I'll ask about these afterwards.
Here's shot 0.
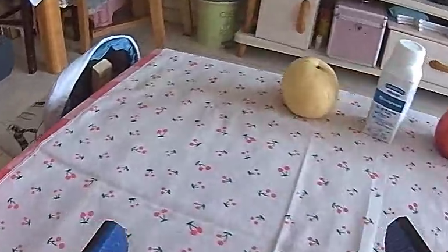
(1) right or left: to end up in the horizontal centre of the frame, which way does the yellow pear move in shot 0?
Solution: Left.
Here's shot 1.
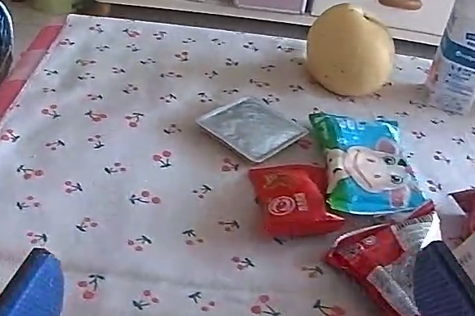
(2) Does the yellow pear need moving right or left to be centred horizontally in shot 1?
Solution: Left.
